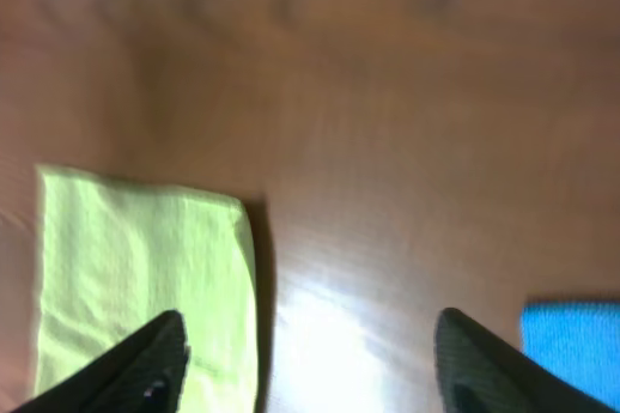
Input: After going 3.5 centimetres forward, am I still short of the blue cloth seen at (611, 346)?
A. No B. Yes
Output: B
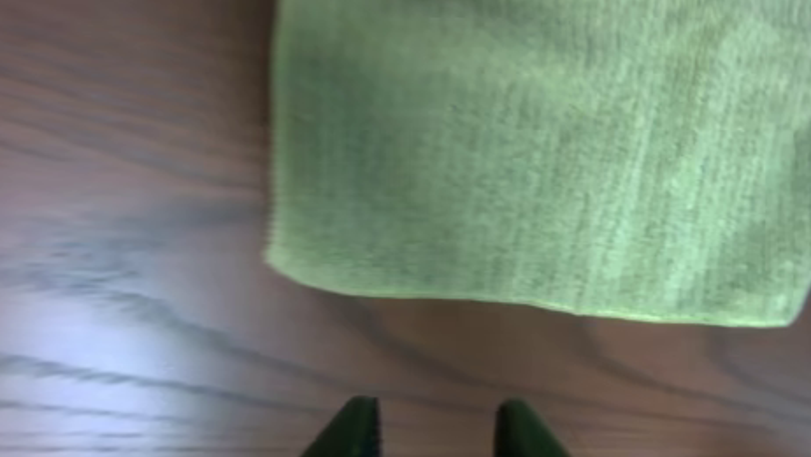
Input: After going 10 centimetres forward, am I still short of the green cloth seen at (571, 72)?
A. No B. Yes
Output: B
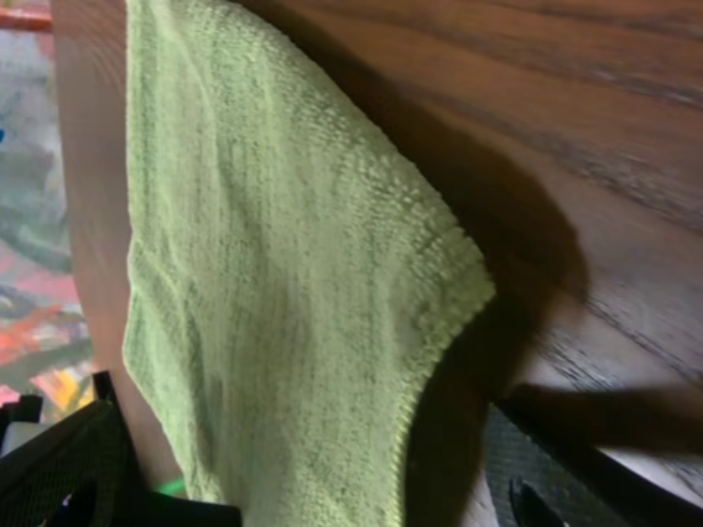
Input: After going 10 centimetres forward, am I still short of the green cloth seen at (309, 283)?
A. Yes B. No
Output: B
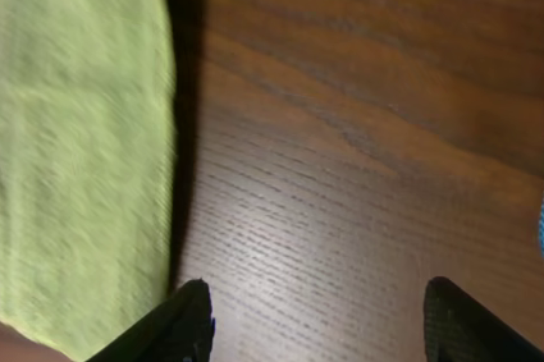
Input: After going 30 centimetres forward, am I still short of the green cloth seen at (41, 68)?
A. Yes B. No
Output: B
